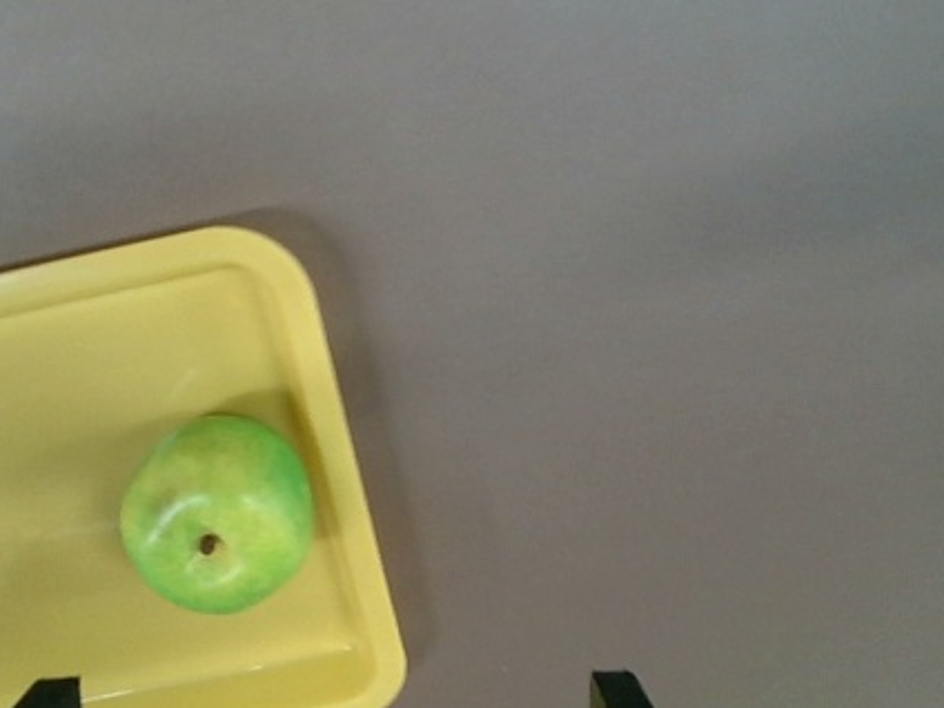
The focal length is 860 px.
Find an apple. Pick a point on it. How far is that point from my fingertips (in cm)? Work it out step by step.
Where the fingertips would meet: pixel (338, 691), depth ≈ 16.4 cm
Apple: pixel (219, 513), depth ≈ 34.1 cm
Forward = object depth - fingertip depth = 34.1 - 16.4 = 17.7 cm
Right of the fingertips ≈ -5.9 cm
Down from the fingertips ≈ -0.6 cm
Distance = √(forward² + right² + down²) = √(17.7² + (-5.9)² + (-0.6)²) = 18.7 cm
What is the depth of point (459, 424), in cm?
41.1
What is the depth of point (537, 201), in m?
0.37
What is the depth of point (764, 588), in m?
0.46
